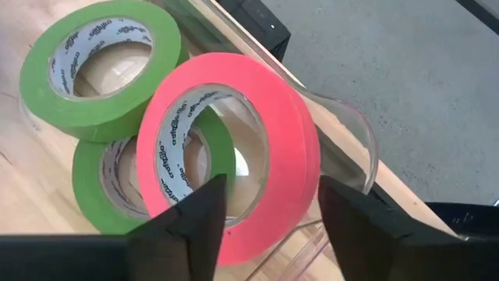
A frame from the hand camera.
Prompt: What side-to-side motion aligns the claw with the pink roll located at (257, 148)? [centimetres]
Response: Left: 0.5cm

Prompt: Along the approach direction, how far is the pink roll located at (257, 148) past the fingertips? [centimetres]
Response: 7.5cm

